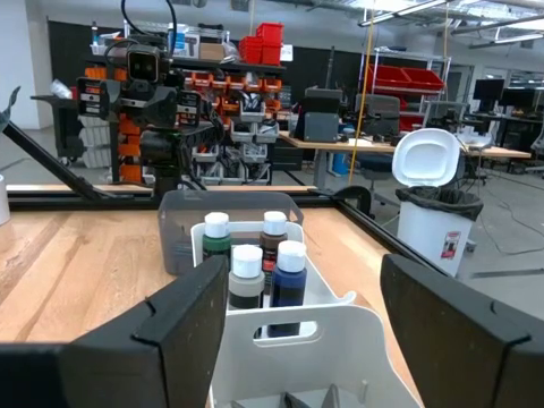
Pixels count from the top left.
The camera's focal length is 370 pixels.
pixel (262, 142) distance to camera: 7.7 feet
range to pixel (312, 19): 15.9 feet
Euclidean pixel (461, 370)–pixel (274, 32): 7.9 feet
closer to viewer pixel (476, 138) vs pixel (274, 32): pixel (274, 32)
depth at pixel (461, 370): 0.2 feet
